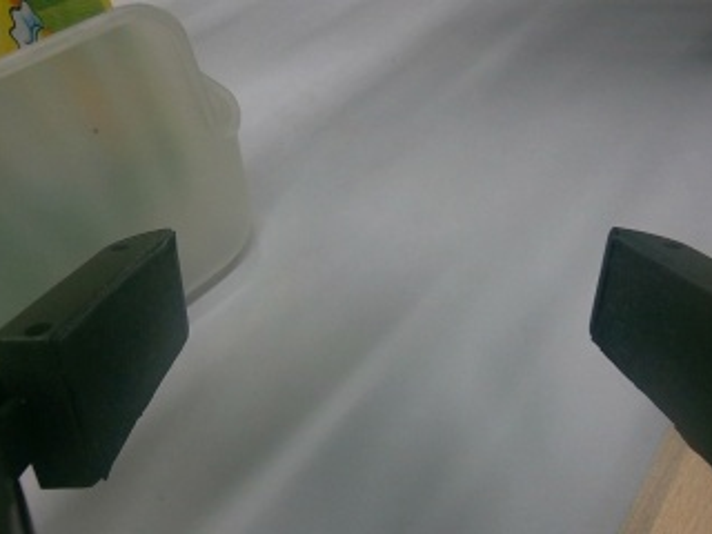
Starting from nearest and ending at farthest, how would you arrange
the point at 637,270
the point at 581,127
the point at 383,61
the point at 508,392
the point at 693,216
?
the point at 637,270, the point at 508,392, the point at 693,216, the point at 581,127, the point at 383,61

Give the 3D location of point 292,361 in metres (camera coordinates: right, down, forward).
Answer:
(-0.019, 0.029, 0.146)

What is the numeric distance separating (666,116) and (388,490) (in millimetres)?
196

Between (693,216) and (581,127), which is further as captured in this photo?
(581,127)

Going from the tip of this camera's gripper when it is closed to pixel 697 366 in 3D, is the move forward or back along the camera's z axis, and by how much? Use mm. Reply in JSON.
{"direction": "back", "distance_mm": 34}

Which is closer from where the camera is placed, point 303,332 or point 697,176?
point 303,332

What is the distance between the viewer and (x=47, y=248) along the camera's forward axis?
0.104m

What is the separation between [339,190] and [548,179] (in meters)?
0.082

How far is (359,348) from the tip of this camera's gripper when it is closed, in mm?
50

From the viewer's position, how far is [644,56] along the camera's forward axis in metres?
0.238

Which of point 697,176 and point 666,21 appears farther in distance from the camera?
point 666,21

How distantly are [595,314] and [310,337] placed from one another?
84 millimetres

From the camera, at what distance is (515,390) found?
5.38 inches

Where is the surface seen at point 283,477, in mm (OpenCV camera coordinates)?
(-19, 55, 126)

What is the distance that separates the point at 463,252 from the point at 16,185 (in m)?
0.128

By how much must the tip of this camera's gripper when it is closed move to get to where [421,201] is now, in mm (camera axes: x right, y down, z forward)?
(20, -21, 77)

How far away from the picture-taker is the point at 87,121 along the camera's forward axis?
0.095m

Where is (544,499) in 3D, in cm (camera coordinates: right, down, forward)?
(4.7, 5.8, 11.9)

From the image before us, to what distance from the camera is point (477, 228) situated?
6.89 inches

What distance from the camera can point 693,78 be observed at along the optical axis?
22.4cm

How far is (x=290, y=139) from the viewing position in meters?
0.212

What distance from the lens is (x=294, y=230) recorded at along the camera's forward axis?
0.587ft

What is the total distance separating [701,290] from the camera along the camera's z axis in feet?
0.239

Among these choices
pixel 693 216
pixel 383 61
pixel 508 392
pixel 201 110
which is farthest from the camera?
pixel 383 61

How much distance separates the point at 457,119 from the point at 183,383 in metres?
0.157

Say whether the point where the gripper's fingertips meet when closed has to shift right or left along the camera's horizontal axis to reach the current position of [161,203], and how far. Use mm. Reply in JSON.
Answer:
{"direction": "left", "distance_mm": 54}

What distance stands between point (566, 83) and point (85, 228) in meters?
0.215
